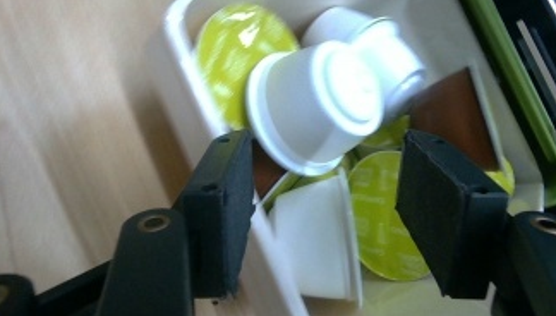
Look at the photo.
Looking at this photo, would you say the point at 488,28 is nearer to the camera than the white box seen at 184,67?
No
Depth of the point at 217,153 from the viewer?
Around 86 mm
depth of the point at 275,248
Around 120 mm
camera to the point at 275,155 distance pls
Around 137 mm
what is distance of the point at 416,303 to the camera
Around 131 mm
